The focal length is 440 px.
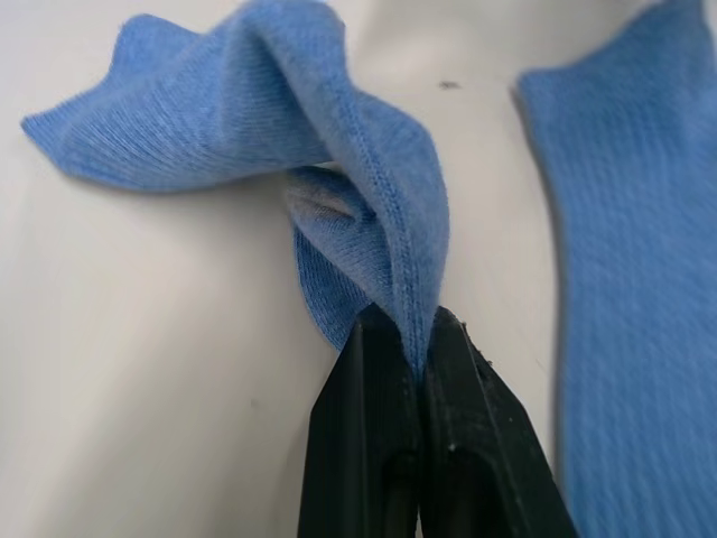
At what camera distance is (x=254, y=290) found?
4.46 inches

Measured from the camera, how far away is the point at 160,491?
0.303 ft

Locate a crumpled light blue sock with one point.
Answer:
[370,214]

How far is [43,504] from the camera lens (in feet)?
0.302

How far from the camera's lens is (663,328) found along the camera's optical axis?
10.4 cm

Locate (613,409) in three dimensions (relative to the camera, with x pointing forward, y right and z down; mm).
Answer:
(94, 55, 31)

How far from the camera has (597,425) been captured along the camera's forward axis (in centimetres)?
9.3

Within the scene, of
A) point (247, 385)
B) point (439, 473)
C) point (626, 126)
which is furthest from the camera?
point (626, 126)

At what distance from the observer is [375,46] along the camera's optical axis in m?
0.172

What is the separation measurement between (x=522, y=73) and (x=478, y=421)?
0.132 meters

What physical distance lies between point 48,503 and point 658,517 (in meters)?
0.124

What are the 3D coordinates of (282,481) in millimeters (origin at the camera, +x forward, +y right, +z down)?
(92, -16, 45)

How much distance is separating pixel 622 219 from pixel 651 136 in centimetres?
3.3

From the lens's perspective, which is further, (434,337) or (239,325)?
(239,325)

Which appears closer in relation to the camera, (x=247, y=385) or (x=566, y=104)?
(x=247, y=385)

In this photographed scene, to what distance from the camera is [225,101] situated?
0.080 meters

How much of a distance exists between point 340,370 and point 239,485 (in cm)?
4.5

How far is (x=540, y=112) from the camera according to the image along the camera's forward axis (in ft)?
0.462
